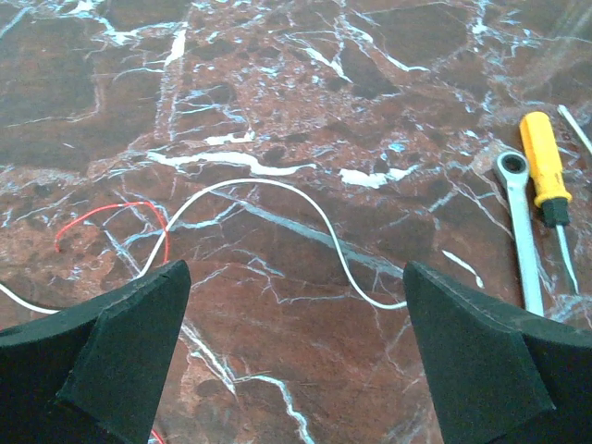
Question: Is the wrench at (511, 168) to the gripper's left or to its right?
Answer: right

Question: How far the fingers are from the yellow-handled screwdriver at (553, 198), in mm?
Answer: 184 millimetres

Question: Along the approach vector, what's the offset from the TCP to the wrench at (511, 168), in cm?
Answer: 10.7 centimetres

